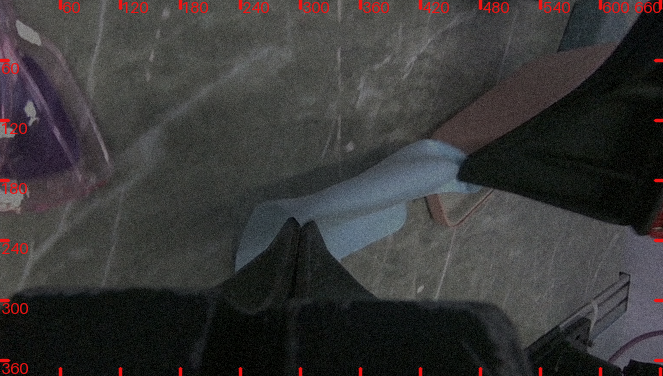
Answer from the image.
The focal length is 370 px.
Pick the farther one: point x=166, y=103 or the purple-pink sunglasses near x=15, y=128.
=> point x=166, y=103
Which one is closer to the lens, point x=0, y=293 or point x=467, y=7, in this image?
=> point x=0, y=293
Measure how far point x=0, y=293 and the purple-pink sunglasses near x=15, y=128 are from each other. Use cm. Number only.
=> 6.7
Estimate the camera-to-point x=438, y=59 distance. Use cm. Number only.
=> 28.3
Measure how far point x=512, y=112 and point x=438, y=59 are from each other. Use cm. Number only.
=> 7.0
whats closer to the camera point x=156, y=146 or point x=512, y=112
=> point x=156, y=146
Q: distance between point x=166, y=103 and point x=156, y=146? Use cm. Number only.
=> 2.0
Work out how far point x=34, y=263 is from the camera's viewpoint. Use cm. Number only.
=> 14.9
